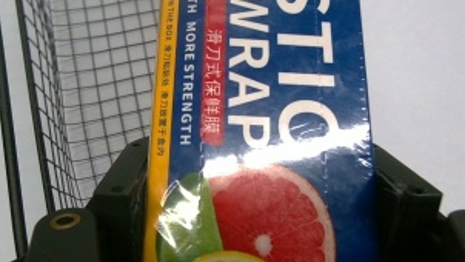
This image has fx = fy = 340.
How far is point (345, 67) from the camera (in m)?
0.086
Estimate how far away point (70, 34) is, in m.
0.256
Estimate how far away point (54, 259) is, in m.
0.059
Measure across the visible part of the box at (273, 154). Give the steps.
Real size ≈ 5.3 cm
Edge pixels: (150, 154), (371, 154)
Apparent size = 371 - 150 = 221 px
